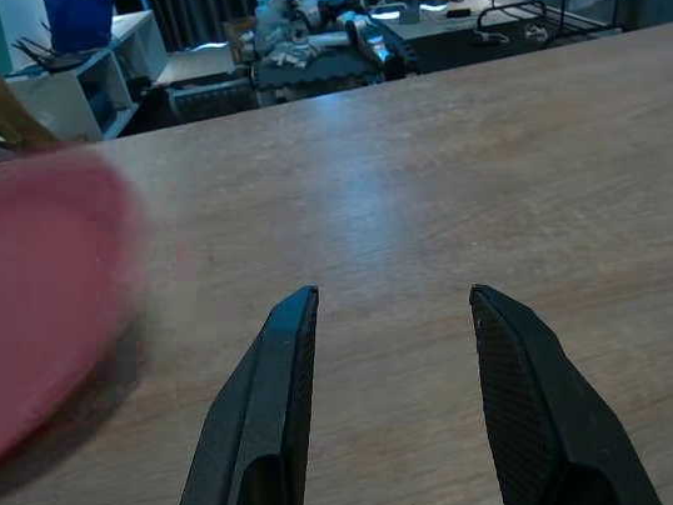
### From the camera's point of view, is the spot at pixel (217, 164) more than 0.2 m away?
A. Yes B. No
A. Yes

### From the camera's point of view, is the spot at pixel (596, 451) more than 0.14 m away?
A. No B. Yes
A. No

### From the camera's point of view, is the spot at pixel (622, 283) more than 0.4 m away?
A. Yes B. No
B. No

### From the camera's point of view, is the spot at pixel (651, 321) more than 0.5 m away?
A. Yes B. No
B. No

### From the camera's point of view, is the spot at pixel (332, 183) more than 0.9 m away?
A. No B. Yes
A. No

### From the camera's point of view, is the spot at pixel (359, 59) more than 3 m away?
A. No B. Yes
A. No

